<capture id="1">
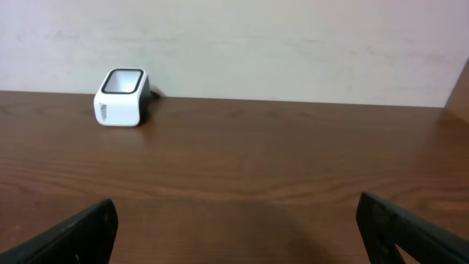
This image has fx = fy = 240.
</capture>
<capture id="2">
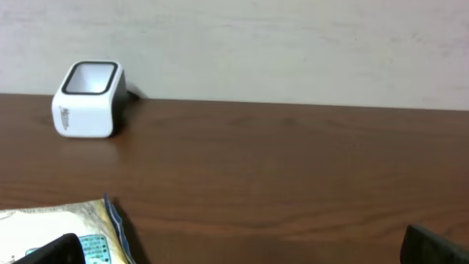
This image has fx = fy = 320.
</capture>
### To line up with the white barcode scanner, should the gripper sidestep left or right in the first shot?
left

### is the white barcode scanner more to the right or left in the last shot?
left

